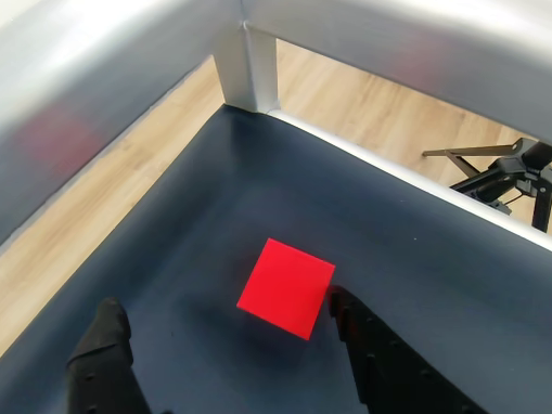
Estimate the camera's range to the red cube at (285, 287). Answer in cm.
11 centimetres
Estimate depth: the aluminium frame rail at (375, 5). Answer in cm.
9 centimetres
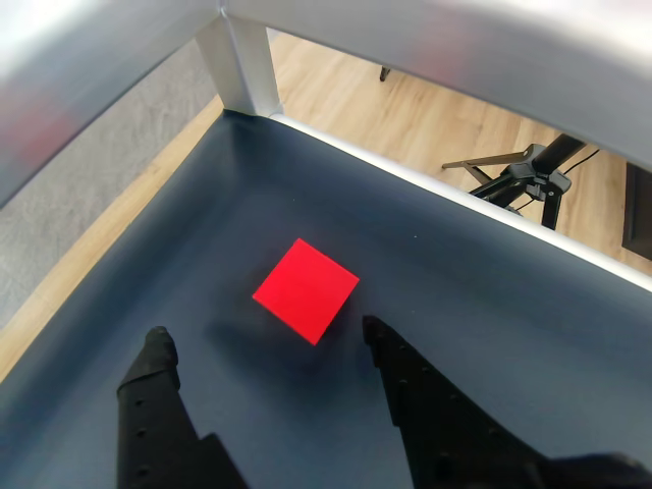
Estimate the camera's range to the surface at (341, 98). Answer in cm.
112 centimetres
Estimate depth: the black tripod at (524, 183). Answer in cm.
40 centimetres
